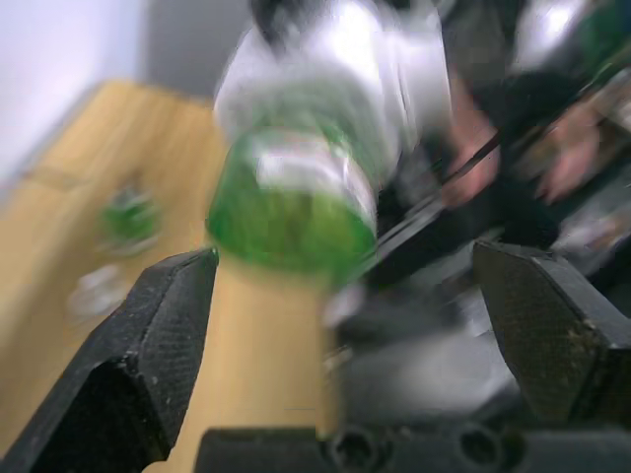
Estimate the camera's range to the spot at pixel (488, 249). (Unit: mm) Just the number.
101
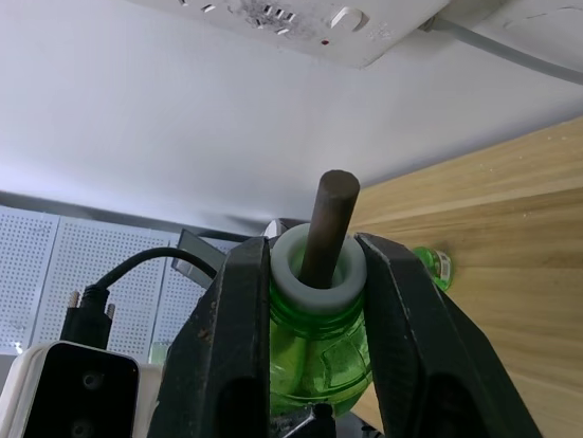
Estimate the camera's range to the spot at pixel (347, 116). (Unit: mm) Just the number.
406
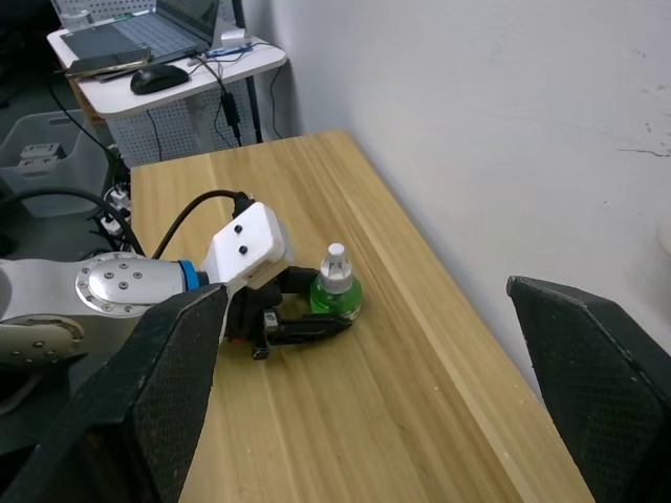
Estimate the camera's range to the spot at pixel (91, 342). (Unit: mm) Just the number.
250
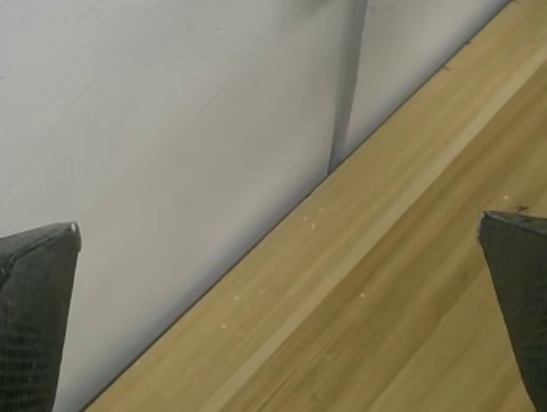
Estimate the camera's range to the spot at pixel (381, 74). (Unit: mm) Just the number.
399
